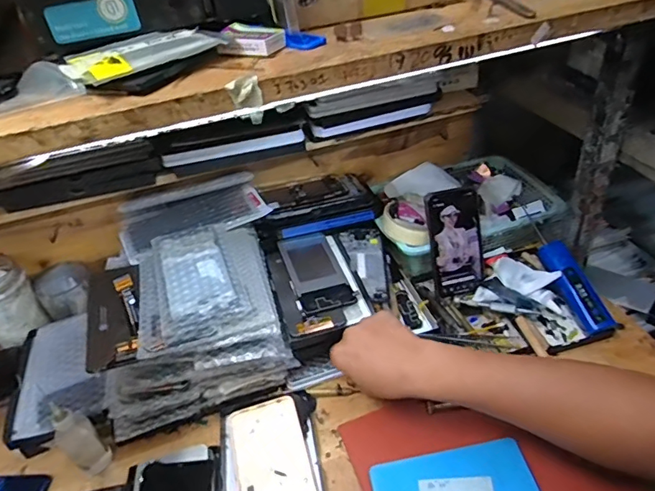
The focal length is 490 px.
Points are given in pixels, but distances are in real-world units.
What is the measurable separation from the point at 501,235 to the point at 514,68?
0.817ft

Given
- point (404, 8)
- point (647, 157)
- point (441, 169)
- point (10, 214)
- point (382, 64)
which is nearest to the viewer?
point (382, 64)

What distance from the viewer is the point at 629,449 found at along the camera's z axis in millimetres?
390

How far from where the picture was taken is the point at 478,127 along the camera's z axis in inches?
30.97

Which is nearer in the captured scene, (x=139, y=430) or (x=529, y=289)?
(x=139, y=430)

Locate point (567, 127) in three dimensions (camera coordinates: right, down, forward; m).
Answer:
(0.317, -0.156, 0.639)

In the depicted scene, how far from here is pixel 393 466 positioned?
49.3 centimetres

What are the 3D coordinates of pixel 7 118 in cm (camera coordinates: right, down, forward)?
(-19.7, -7.9, 31.4)

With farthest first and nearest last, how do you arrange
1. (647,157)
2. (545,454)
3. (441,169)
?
(441,169) > (647,157) > (545,454)

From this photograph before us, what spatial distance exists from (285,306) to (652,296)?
0.556 m

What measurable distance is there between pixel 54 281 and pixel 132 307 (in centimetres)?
22.6

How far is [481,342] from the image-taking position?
0.595m

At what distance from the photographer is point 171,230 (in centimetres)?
63.4

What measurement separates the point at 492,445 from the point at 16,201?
0.594 metres

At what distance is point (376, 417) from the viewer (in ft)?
1.808

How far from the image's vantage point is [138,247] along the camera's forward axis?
0.624 m

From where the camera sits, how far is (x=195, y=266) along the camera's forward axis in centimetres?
56.6

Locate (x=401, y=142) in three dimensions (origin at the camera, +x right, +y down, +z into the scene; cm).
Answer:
(11.8, -16.4, 78.1)

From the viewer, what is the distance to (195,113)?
12.89 inches

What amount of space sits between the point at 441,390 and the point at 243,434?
227 mm

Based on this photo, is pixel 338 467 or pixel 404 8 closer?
pixel 404 8

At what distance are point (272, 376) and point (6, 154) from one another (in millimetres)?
359

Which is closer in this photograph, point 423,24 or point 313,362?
point 423,24
